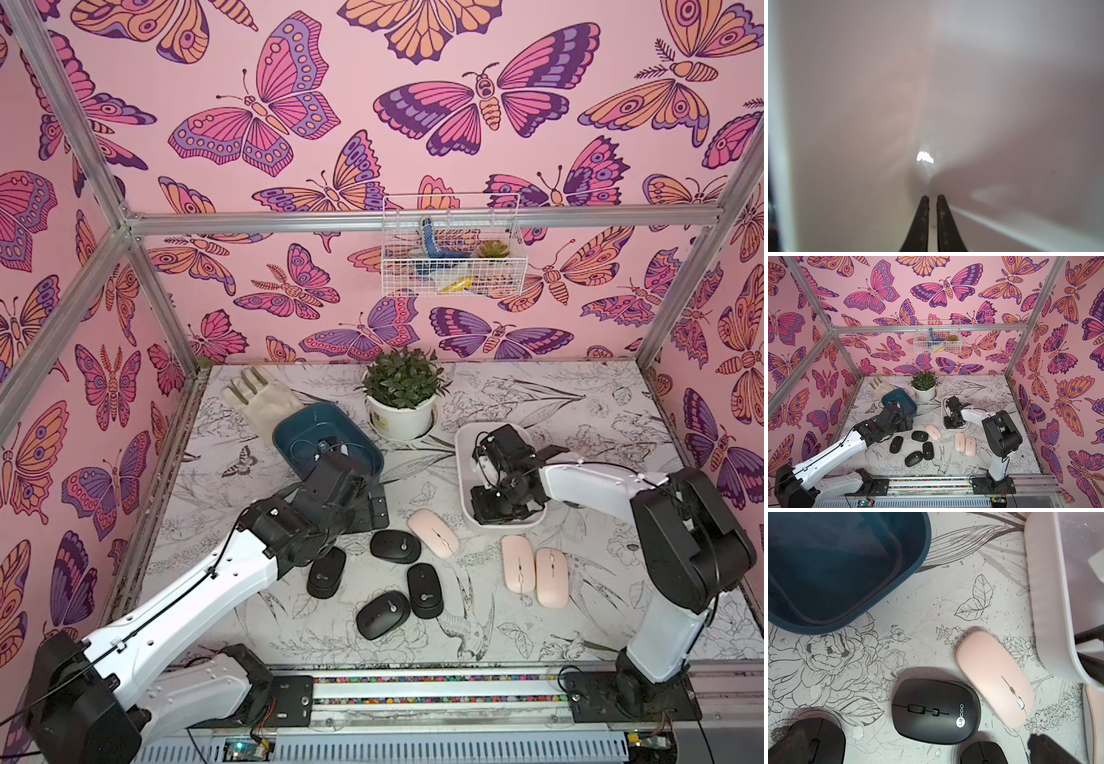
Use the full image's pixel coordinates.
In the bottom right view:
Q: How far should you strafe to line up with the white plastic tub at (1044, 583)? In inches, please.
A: 6.1 in to the right.
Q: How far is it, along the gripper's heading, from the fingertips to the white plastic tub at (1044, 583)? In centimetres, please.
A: Close to 21.0 cm.
